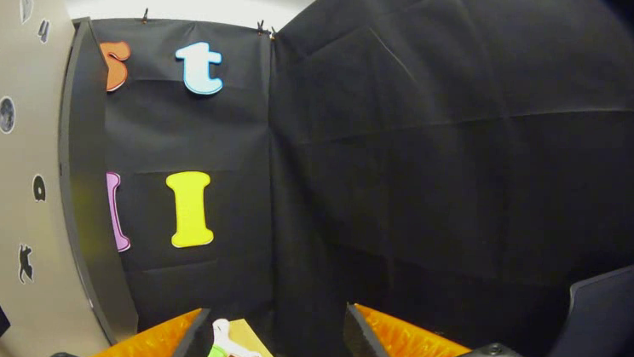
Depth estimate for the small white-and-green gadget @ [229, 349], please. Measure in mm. Looks like 529 mm.
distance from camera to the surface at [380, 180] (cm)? I'd estimate 70 cm.
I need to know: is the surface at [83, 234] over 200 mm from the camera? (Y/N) Y
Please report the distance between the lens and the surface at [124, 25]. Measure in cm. About 71 cm from the camera.
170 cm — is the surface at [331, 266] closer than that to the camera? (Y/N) Y
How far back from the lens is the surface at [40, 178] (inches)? Close to 9 in.
